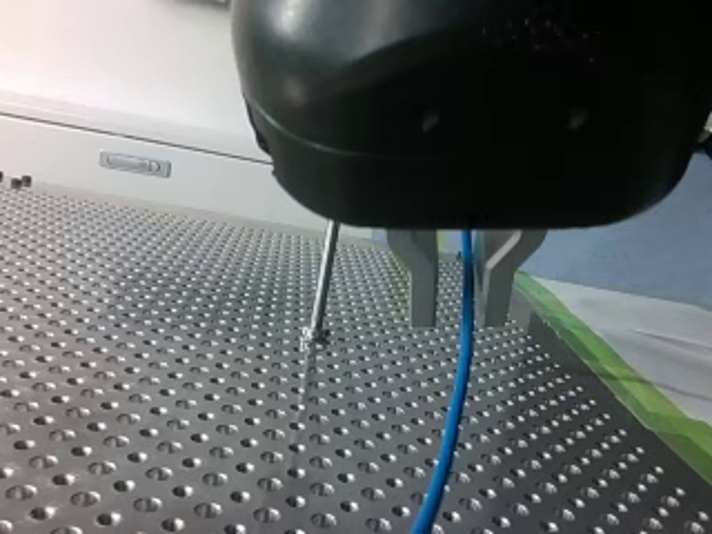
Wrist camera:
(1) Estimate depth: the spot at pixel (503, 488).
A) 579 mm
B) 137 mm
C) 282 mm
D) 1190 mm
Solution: C)
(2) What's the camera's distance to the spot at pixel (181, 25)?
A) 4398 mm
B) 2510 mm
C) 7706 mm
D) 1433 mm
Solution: D)
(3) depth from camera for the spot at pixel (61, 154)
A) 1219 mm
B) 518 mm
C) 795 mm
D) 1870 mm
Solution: A)
